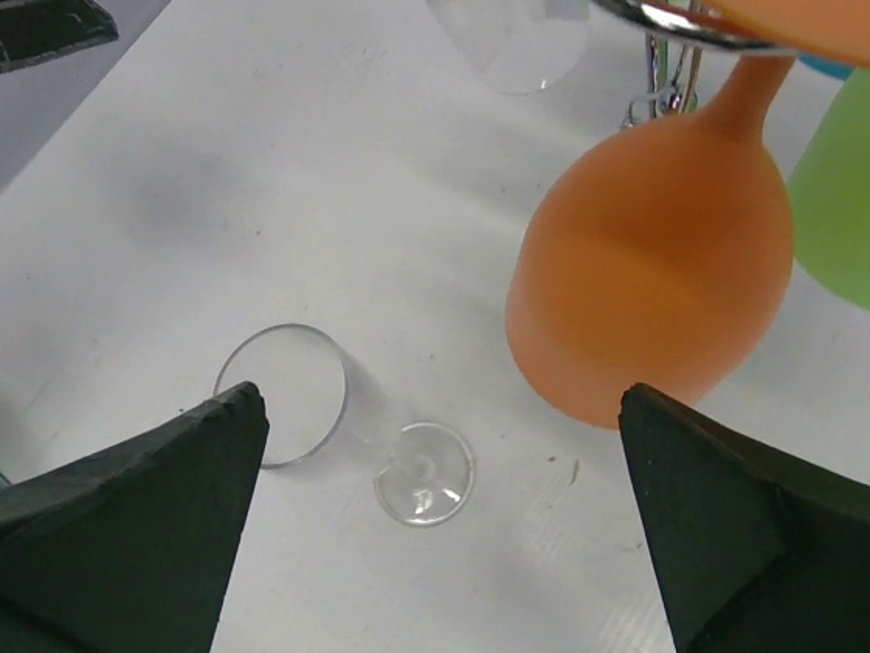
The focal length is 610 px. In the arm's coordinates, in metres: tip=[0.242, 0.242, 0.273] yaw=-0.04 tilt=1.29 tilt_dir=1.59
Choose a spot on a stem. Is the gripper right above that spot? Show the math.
Stem: pixel (737, 112)
Going straight down, the gripper lands at: (535, 512)
Gap right in the picture ≈ 0.069 m
Gap up in the picture ≈ 0.046 m
Picture right, in the arm's axes = (cos(yaw), sin(yaw)) = (cos(-0.04), sin(-0.04)) = (0.999, -0.040)
Picture up, in the arm's axes = (-sin(yaw), cos(yaw)) = (0.040, 0.999)
Move = gap right · picture right + gap up · picture up = 0.069 · (0.999, -0.040) + 0.046 · (0.040, 0.999) = (0.071, 0.043) m
Goal = tip + move = (0.242, 0.242) + (0.071, 0.043) = (0.313, 0.285) m
Length of the move = √(0.071² + 0.043²) = 0.083 m
Lined up (within 0.02 m)? 0.083 ≥ 0.02, so no
